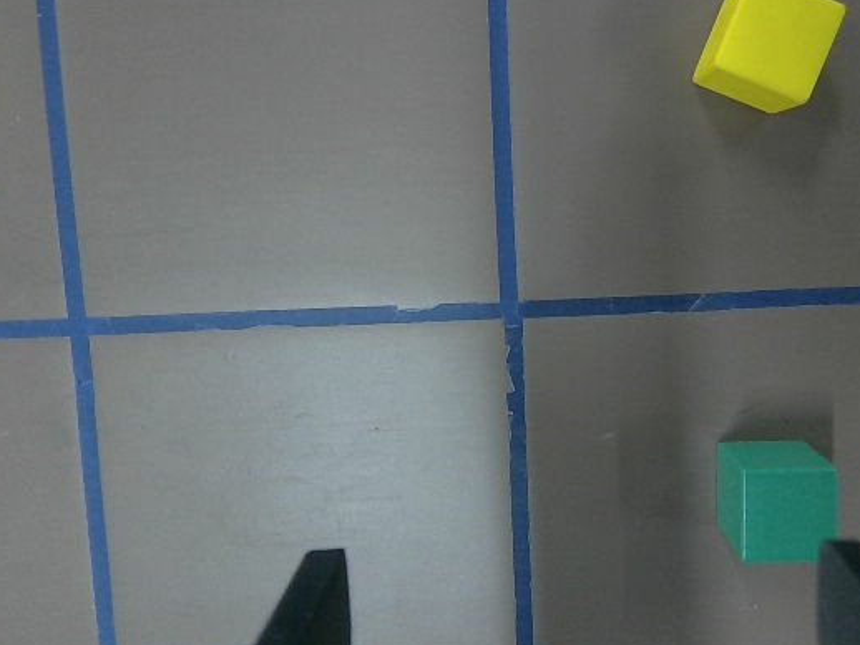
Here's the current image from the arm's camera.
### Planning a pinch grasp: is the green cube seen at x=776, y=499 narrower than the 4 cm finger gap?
nope

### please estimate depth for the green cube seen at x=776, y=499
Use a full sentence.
Along the camera's viewing axis, the green cube seen at x=776, y=499 is 38.9 cm out.

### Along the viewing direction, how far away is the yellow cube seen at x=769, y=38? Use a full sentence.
As far as I can tell, the yellow cube seen at x=769, y=38 is 36.3 cm from the camera.

